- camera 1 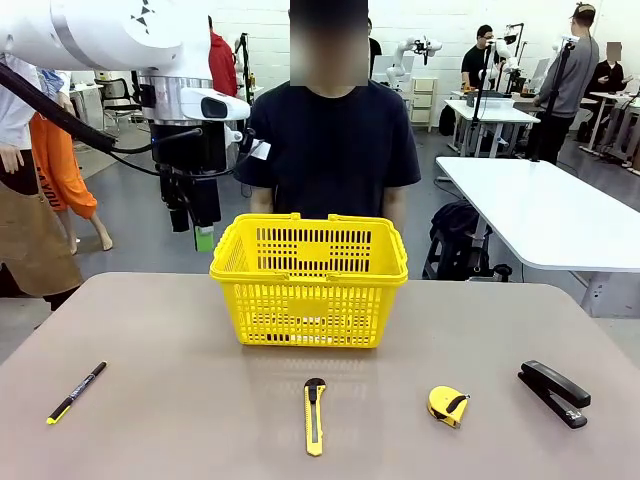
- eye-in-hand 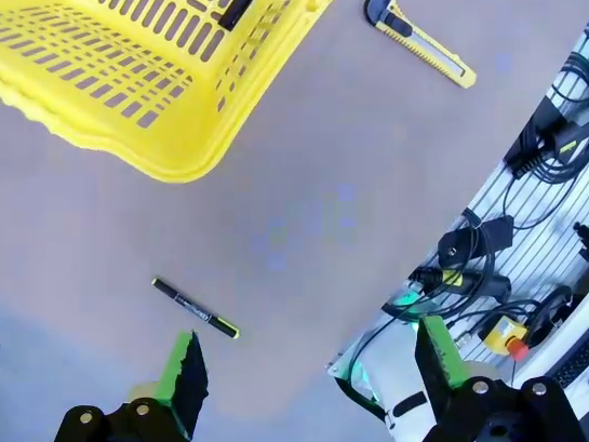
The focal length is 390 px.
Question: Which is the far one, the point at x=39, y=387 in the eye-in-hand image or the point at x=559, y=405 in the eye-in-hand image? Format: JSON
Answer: {"result": "point at x=39, y=387 in the eye-in-hand image"}

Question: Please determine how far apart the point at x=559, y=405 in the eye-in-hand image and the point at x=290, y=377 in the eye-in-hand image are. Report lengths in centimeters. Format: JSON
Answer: {"result_cm": 51.4}

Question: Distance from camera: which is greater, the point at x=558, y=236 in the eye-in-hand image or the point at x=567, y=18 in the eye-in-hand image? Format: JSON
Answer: {"result": "point at x=558, y=236 in the eye-in-hand image"}

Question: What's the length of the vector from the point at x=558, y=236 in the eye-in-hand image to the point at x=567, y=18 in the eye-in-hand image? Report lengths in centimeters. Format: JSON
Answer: {"result_cm": 46.5}

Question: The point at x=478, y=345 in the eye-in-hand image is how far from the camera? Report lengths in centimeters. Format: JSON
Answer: {"result_cm": 75.4}

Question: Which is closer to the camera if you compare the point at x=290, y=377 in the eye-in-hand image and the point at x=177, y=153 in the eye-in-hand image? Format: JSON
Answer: {"result": "point at x=177, y=153 in the eye-in-hand image"}

